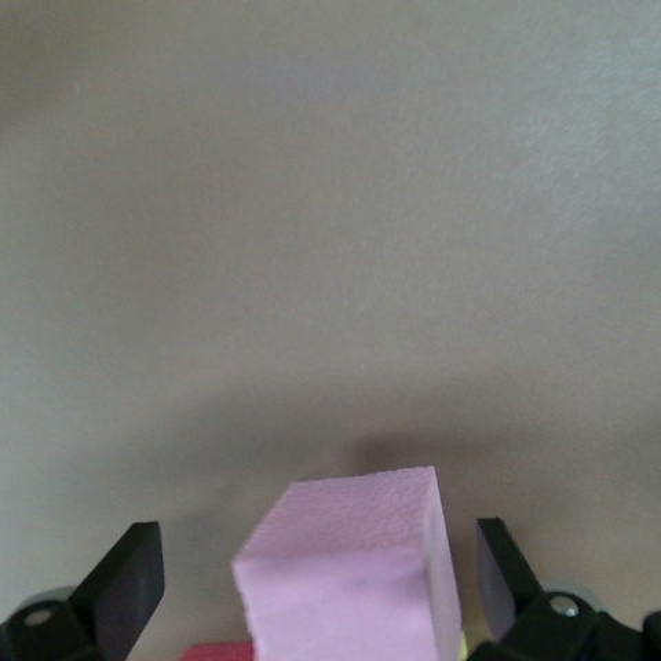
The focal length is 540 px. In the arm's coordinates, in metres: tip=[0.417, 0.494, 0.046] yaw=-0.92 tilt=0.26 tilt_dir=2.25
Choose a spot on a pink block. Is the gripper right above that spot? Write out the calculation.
Pink block: at (344, 572)
Spot straight below the gripper: (320, 526)
Gap right in the picture ≈ 0.011 m
Gap up in the picture ≈ -0.006 m
Picture right, in the arm's axes = (cos(yaw), sin(yaw)) = (cos(-0.92), sin(-0.92)) = (0.606, -0.796)
Picture up, in the arm's axes = (-sin(yaw), cos(yaw)) = (0.796, 0.606)
Move = gap right * picture right + gap up * picture up = 0.011 * (0.606, -0.796) + (-0.006) * (0.796, 0.606) = (0.002, -0.012) m
Target = tip + move = (0.417, 0.494) + (0.002, -0.012) = (0.419, 0.482) m
Length of the move = sqrt(0.002^2 + (-0.012)^2) = 0.012 m
Lined up (within 0.02 m)? 0.012 < 0.02, so yes
